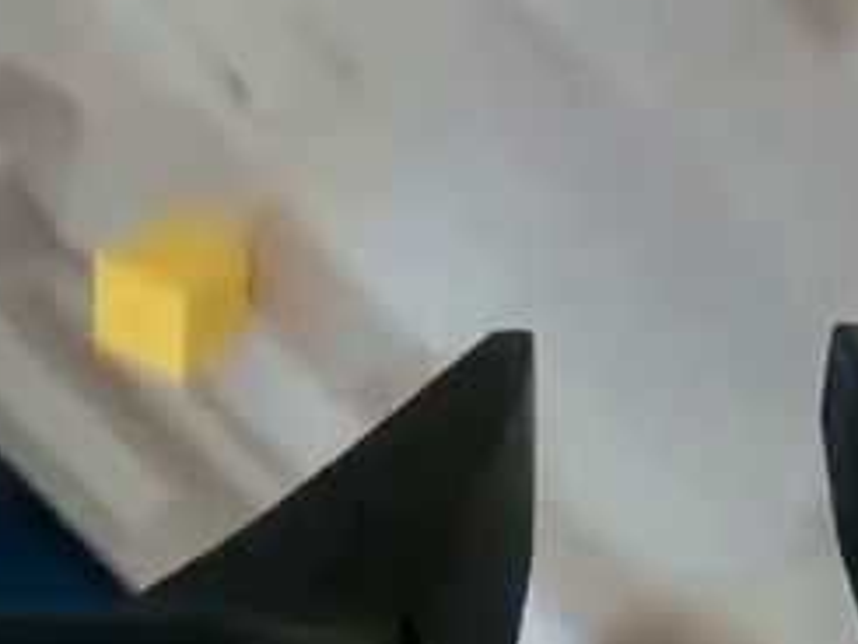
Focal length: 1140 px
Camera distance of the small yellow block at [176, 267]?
30.3 centimeters or so.
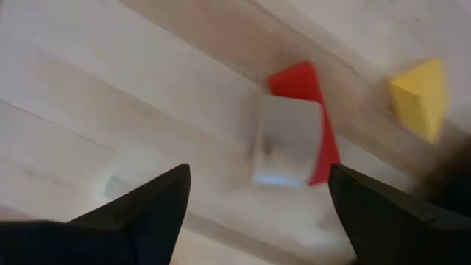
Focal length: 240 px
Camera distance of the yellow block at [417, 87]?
13.7 centimeters or so.
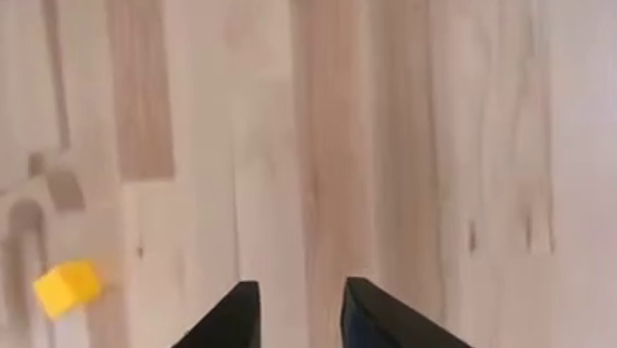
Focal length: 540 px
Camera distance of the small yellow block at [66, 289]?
37.0 centimeters or so.
